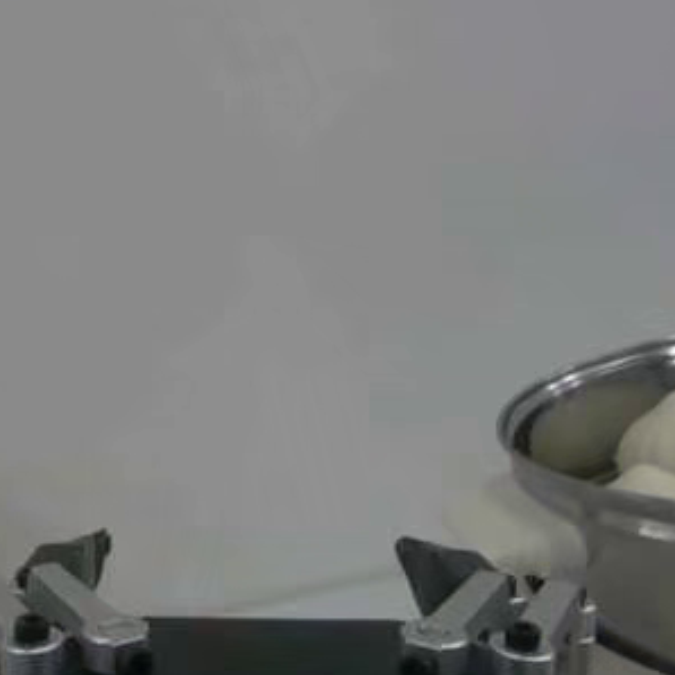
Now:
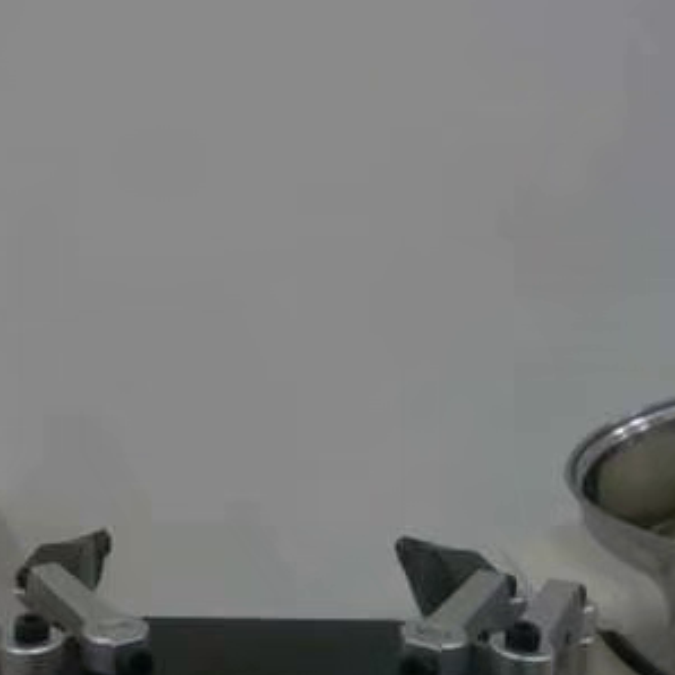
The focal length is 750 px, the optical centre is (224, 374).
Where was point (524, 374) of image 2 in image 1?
[469, 338]
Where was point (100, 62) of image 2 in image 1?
[41, 18]
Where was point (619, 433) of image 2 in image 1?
[552, 389]
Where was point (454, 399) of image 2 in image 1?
[400, 363]
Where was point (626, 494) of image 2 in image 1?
[558, 448]
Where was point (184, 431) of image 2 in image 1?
[131, 397]
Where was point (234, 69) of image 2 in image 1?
[178, 27]
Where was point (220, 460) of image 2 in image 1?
[168, 426]
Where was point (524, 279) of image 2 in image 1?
[469, 243]
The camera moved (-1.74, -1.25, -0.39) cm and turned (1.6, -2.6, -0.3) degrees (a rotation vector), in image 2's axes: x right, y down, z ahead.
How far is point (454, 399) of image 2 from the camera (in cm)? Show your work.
Same point in image 1: (400, 363)
Lens distortion: small
Without the rotation = (400, 363) rotated by (-1.6, 2.6, 0.3) degrees = (436, 385)
Disparity in x = 436 - 454 = -18 px
Pixels from centre = 436 - 224 = 212 px
Depth = (focal length * move right - pixels from centre * move ahead) / disparity = (750 * (-1.74) - 212 * (-0.39)) / (-18) = (-1305 - (-82.68)) / (-18) = -1222.32 / (-18) = 67.9 cm
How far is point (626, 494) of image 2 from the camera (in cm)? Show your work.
Same point in image 1: (558, 448)
Lens distortion: small
Without the rotation = (558, 448) rotated by (-1.6, 2.6, 0.3) degrees = (600, 473)
Disparity in x = 600 - 626 = -26 px
Pixels from centre = 600 - 224 = 376 px
Depth = (focal length * move right - pixels from centre * move ahead) / disparity = (750 * (-1.74) - 376 * (-0.39)) / (-26) = (-1305 - (-146.64)) / (-26) = -1158.36 / (-26) = 44.6 cm
